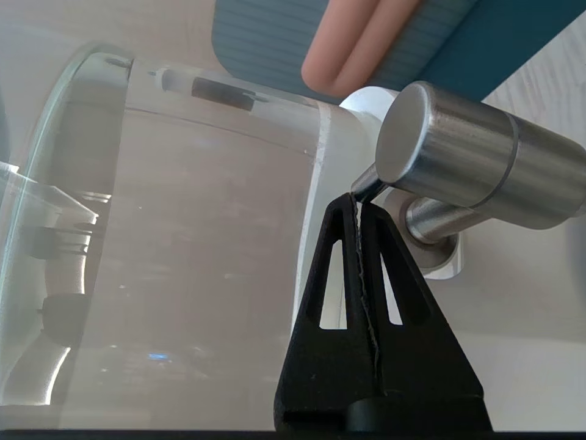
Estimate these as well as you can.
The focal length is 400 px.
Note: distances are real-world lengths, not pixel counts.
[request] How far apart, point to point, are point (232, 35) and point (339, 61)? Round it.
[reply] 11 inches
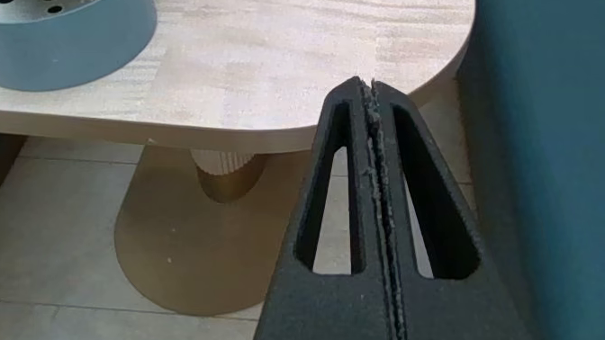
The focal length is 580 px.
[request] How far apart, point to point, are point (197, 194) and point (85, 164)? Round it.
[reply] 10 inches
